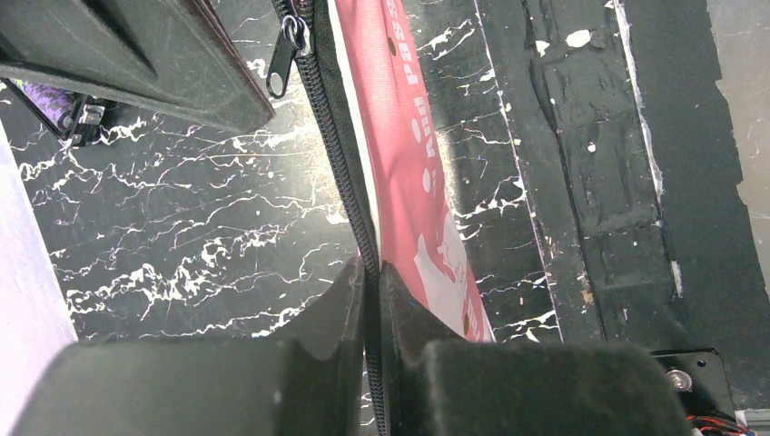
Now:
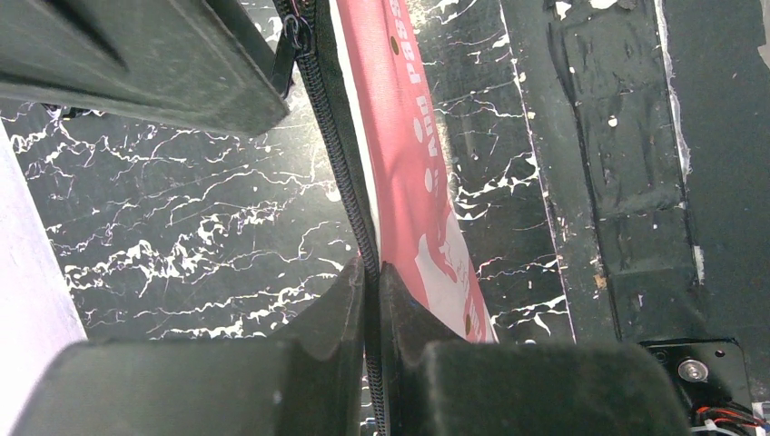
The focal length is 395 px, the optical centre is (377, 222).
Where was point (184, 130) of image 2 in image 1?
[190, 156]
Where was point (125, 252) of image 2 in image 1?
[128, 276]
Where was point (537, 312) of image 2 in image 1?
[528, 327]
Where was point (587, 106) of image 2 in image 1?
[568, 133]
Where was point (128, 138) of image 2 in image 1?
[135, 165]
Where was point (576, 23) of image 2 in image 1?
[554, 59]
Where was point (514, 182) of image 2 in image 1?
[503, 203]
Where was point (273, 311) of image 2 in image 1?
[274, 331]
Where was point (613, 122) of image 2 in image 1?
[592, 147]
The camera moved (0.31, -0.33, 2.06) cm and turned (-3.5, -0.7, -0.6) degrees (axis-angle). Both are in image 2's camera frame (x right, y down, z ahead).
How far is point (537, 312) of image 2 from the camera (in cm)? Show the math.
Match in image 1: (528, 327)
Lens distortion: small
With the camera's turn undone = (528, 327) rotated by (3.5, 0.7, 0.6) degrees = (530, 304)
Disparity in y = 304 - 312 = -8 px, too small to triangulate
Depth ~ 35.9 cm
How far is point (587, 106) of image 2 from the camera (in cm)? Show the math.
Match in image 1: (568, 133)
Lens distortion: small
With the camera's turn undone = (568, 133) rotated by (3.5, 0.7, 0.6) degrees = (578, 109)
Disparity in x = 578 - 587 = -9 px, too small to triangulate
Depth ~ 31.2 cm
